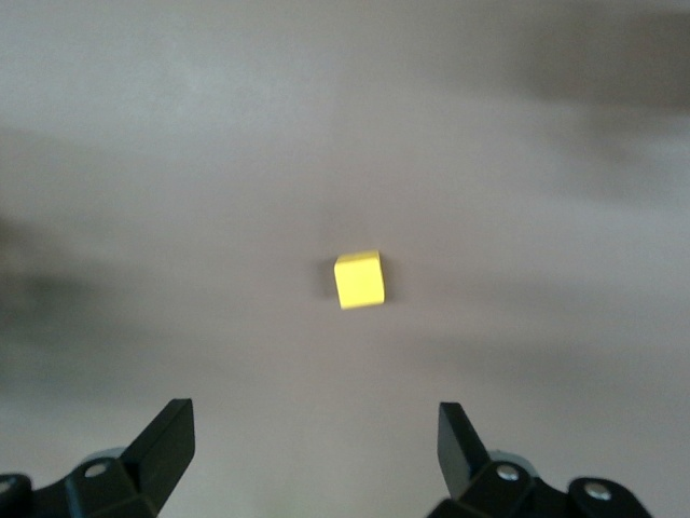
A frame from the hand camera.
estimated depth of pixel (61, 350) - 0.564 meters.
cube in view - True.
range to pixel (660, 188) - 0.457 meters.
